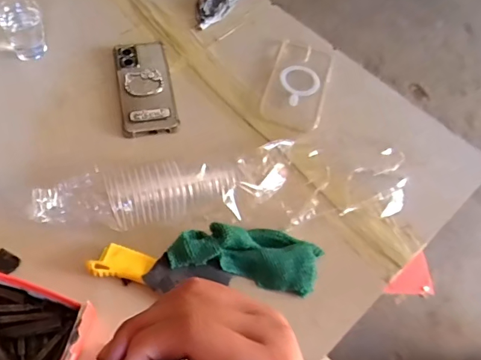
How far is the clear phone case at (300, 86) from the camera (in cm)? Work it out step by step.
Edges: (310, 46), (283, 126)
Physical size across the view ≈ 12.4 cm
Apparent size = √((310 − 283)² + (126 − 46)²) = 84 px
Focal length ≈ 460 px
Depth = focal length × physical size ÷ apparent size = 460 × 12.4 ÷ 84 = 67.9 cm
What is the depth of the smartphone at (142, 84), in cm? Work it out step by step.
Edges: (141, 43), (152, 134)
Physical size across the view ≈ 12.8 cm
Apparent size = √((152 − 141)² + (134 − 43)²) = 92 px
Depth = focal length × physical size ÷ apparent size = 460 × 12.8 ÷ 92 = 64.0 cm
